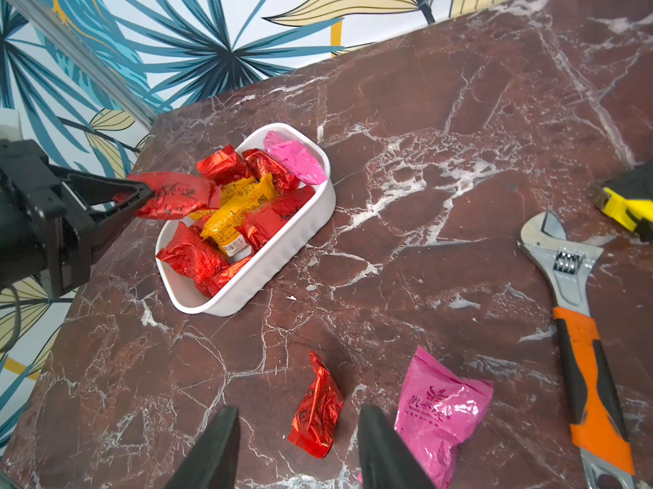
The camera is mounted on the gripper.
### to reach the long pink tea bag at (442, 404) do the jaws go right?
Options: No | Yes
Yes

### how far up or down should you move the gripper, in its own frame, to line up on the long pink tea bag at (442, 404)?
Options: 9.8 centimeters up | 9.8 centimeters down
9.8 centimeters down

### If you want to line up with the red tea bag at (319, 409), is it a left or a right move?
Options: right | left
right

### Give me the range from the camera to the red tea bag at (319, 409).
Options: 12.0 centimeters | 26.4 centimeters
26.4 centimeters

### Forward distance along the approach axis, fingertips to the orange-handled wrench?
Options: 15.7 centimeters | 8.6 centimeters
15.7 centimeters

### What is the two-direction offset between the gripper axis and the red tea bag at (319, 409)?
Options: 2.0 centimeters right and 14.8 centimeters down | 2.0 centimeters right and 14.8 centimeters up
2.0 centimeters right and 14.8 centimeters down

